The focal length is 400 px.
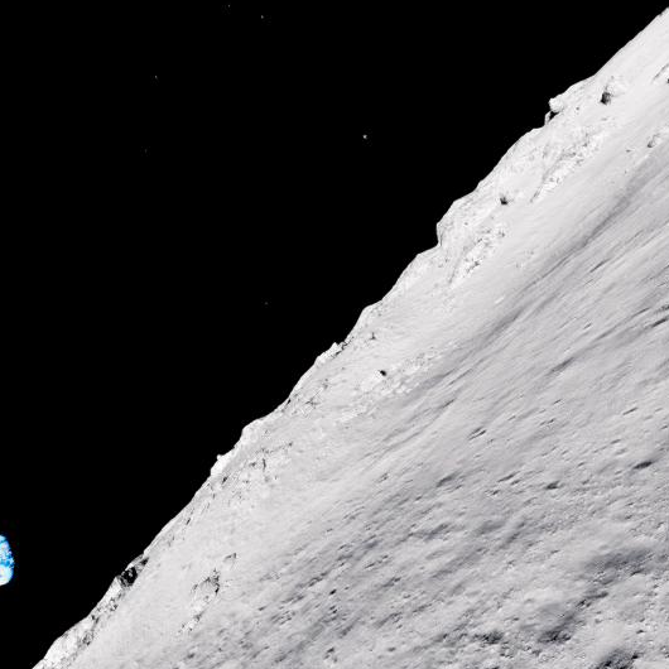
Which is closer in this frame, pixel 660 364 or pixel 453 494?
pixel 660 364

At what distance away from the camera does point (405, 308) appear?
54.6 m

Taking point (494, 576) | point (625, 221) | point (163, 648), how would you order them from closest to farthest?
point (494, 576) < point (163, 648) < point (625, 221)

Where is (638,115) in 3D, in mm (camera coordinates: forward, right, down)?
(47723, 34752, -25031)

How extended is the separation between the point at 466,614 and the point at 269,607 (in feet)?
42.9

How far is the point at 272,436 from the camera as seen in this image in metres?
45.1

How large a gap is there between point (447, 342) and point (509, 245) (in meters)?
19.0

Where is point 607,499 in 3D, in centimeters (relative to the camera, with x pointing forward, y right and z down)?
(917, 609, 369)

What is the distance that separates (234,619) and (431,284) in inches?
1791

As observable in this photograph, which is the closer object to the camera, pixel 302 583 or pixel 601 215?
pixel 302 583

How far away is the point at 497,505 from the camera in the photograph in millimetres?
11854

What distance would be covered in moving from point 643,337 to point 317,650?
47.8 ft

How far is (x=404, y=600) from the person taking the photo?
11.3m

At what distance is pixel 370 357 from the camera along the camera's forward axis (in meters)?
46.7

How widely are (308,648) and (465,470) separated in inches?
313

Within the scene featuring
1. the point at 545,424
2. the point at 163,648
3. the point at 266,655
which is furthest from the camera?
the point at 163,648

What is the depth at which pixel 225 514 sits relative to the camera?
1423 inches

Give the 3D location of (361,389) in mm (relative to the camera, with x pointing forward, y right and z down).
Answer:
(39078, 2595, 5367)

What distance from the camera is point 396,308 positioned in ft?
188

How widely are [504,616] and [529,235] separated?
45456mm

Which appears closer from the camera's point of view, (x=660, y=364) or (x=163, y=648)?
(x=660, y=364)

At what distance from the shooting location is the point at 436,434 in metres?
20.8

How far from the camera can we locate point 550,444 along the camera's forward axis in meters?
12.5
